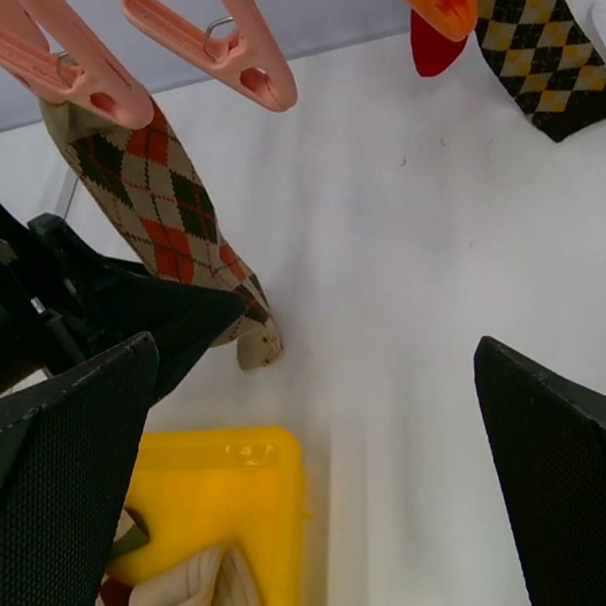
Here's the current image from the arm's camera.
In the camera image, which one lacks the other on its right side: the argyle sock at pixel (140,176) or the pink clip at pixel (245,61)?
the pink clip

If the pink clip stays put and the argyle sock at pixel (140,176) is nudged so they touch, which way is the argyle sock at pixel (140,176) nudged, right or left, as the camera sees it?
right

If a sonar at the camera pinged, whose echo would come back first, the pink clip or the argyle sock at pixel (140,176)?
the pink clip

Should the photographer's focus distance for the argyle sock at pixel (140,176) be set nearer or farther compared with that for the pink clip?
farther

